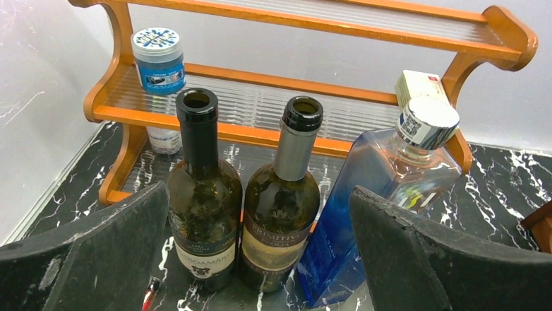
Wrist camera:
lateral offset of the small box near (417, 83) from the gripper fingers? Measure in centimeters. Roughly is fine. right 23 centimeters
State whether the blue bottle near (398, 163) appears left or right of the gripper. right
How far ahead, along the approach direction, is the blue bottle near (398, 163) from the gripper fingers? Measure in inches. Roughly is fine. 2 inches
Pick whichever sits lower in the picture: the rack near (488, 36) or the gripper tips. the gripper tips
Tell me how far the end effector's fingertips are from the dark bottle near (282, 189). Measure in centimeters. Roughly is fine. 12 centimeters
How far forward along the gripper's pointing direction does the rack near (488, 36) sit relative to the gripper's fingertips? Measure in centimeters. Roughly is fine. 25 centimeters
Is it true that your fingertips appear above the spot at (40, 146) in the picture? no
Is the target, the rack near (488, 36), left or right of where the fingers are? right
